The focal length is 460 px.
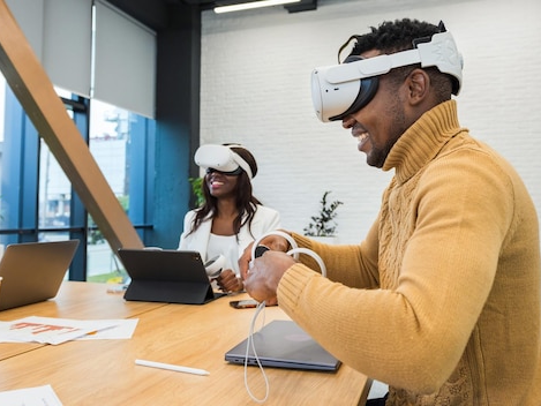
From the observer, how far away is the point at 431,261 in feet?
2.18

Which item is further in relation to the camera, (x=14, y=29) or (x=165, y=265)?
(x=14, y=29)

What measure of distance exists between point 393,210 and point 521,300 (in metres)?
0.34

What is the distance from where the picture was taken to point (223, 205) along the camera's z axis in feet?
9.25

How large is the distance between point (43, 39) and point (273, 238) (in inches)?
173

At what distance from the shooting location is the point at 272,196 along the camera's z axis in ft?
19.8

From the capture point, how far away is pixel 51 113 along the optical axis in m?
3.40

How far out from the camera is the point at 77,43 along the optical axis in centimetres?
507

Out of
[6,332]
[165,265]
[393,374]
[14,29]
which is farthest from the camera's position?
[14,29]

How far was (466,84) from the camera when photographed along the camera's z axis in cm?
523

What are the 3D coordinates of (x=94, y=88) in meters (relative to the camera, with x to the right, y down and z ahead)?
(-1.97, -1.29, 5.28)

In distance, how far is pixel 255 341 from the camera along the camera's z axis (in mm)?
1116

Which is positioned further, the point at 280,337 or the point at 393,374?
the point at 280,337

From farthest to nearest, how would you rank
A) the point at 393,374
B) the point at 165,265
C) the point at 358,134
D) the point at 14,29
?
the point at 14,29, the point at 165,265, the point at 358,134, the point at 393,374

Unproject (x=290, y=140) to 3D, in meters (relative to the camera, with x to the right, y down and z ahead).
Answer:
(0.26, -0.81, 5.98)

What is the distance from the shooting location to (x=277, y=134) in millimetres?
6046

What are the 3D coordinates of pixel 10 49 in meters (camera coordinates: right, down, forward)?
(-1.75, -1.04, 3.22)

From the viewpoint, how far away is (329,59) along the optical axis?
19.2 ft

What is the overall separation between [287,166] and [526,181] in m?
2.80

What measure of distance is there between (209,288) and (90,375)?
73 centimetres

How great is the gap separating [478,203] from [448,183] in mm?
58

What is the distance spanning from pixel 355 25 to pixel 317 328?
5.64m
